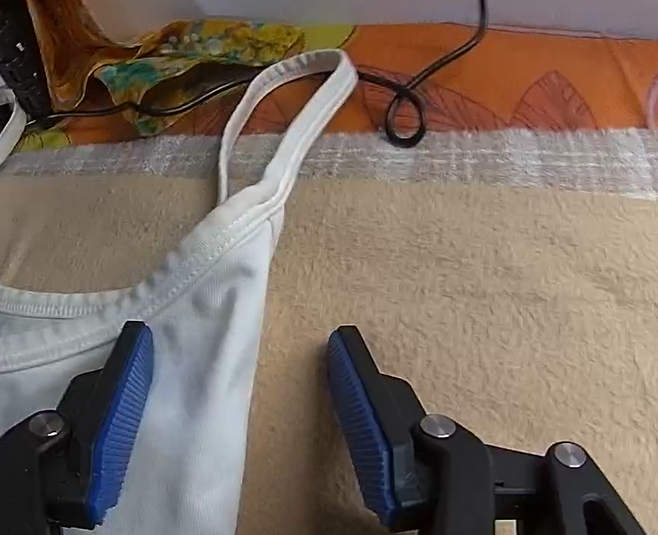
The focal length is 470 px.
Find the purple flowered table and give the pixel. I don't see the purple flowered table anywhere in the frame.
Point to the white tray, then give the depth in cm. I can't spot any white tray.
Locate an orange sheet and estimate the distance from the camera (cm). x=574, y=80, 17.6 cm
